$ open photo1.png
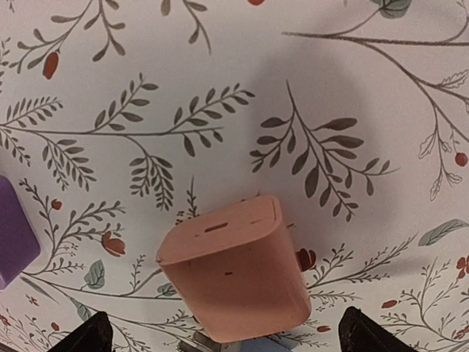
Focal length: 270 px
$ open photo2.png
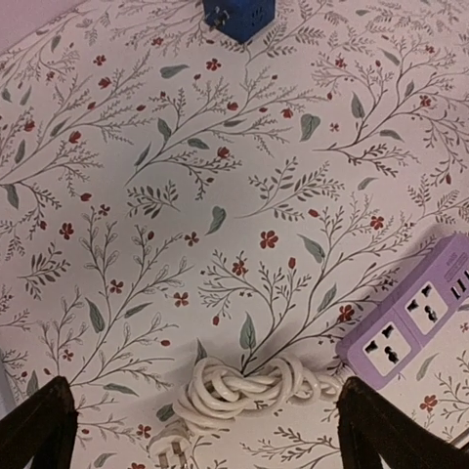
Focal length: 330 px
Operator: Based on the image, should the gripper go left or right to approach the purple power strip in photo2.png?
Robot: right
